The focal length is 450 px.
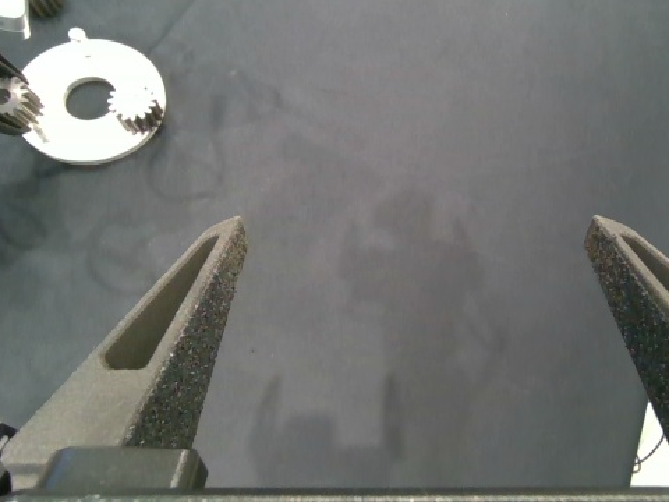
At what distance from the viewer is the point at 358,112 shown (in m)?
0.49

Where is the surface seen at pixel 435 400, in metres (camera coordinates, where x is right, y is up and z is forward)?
(0.093, -0.138, 0.410)

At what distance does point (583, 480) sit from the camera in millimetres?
395

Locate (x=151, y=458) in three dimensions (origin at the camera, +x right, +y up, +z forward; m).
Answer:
(-0.026, -0.029, 0.066)

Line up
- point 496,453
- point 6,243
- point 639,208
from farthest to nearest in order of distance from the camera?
point 639,208 → point 6,243 → point 496,453

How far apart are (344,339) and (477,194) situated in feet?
0.68

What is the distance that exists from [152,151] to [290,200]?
14.5 centimetres

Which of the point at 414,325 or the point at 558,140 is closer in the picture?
the point at 414,325

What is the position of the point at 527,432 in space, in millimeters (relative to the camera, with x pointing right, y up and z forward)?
(180, -170, 405)

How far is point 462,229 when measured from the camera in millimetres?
461

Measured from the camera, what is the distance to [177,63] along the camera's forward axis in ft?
1.64

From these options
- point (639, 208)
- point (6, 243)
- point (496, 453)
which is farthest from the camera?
point (639, 208)

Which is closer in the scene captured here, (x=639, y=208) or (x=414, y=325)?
(x=414, y=325)

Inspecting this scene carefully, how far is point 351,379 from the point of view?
16.21 inches

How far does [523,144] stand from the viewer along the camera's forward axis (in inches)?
19.51

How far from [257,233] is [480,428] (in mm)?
278

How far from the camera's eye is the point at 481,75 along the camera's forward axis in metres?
0.52

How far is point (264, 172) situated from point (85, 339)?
8.67 inches

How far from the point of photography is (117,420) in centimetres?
7.2

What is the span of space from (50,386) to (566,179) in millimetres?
540

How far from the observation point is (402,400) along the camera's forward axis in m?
0.41

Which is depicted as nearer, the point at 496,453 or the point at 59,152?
the point at 496,453

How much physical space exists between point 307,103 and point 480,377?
0.33 m
